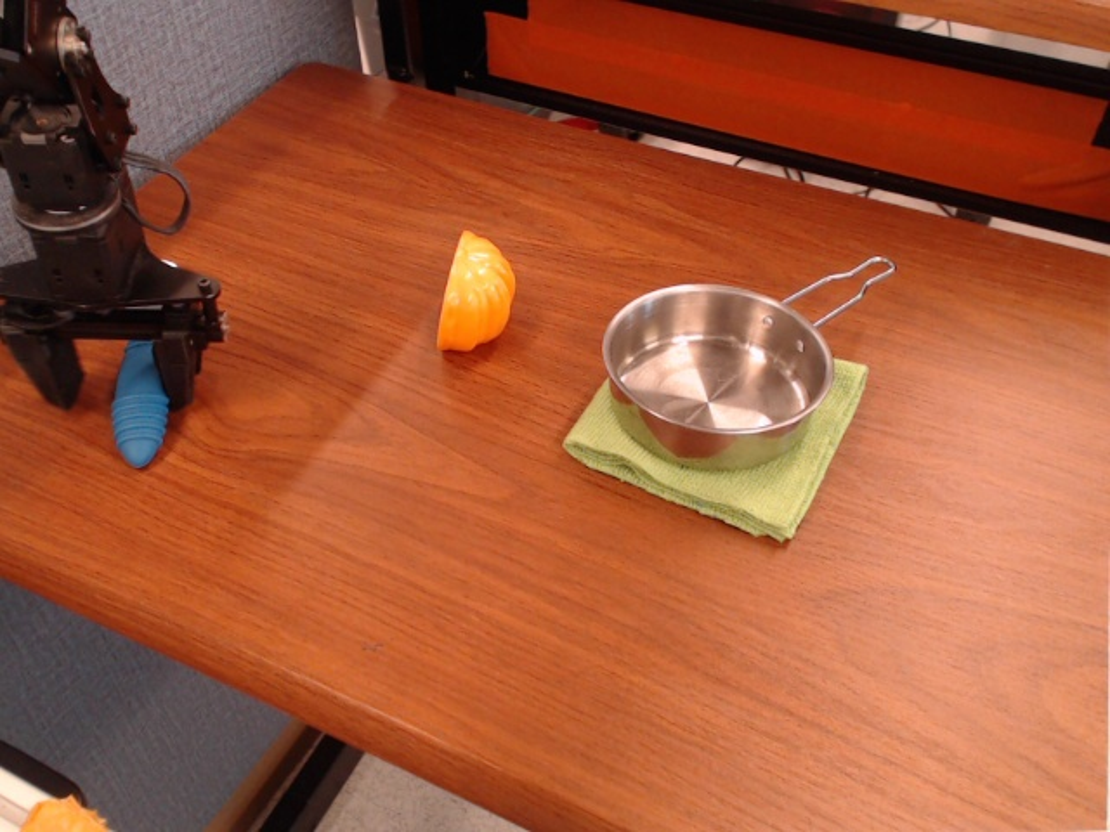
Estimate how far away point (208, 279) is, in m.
0.452
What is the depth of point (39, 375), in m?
0.463
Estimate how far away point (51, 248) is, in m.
0.416
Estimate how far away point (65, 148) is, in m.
0.383
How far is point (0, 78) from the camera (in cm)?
34.2
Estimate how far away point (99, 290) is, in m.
0.433
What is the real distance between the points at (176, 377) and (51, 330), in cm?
5.5
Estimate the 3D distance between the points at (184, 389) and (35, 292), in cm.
7.3
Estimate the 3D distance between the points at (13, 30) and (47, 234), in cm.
9.0
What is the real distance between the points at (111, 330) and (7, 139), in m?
0.100
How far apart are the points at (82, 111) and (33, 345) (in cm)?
12.1
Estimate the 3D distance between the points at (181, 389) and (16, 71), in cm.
17.0
